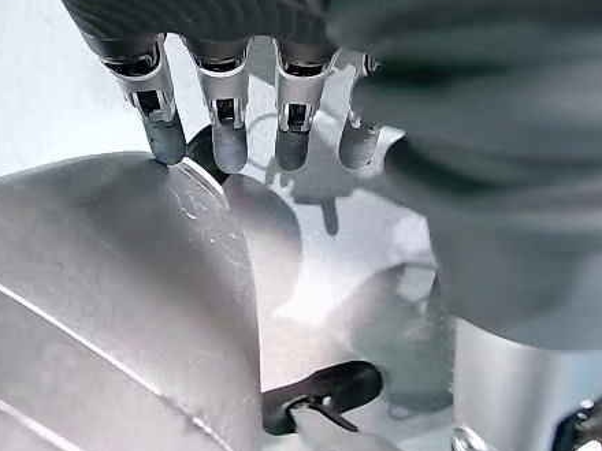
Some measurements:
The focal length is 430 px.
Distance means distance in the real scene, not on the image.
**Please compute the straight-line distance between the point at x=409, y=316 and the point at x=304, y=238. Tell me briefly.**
Looks like 205 mm.

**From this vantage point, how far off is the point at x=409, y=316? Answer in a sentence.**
That's 660 mm.

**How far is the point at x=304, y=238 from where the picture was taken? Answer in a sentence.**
It's about 618 mm away.

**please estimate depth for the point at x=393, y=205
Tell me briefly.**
Looks like 635 mm.

